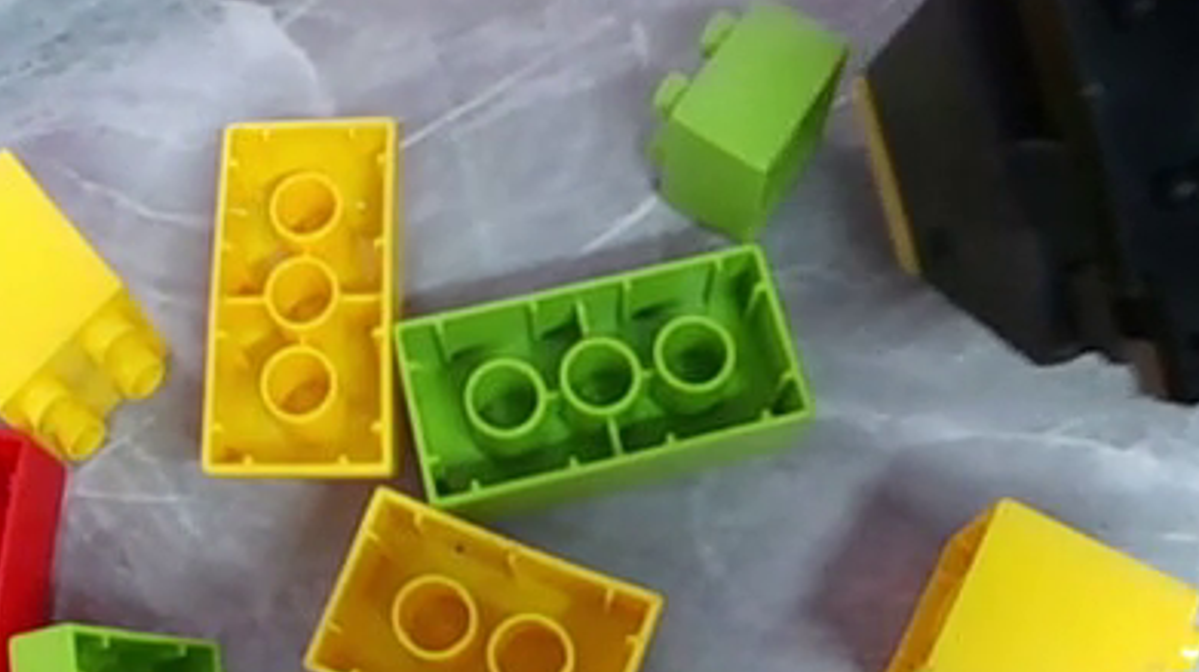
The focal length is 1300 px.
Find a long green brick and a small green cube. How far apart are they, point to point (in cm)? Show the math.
Long green brick: pixel (605, 375), depth: about 21.5 cm
Small green cube: pixel (752, 118), depth: about 22.2 cm
Difference in the image plane: about 5.0 cm
Depth difference = 22.2 - 21.5 = 0.7 cm
Total distance = sqrt(difference in the image plane^2 + depth difference^2) = sqrt(5.0^2 + 0.7^2) = 5.0 cm
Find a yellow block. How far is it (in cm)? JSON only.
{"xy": [1053, 633], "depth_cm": 18.4}
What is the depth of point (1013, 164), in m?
0.18
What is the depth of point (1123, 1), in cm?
15.0
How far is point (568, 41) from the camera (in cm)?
26.2
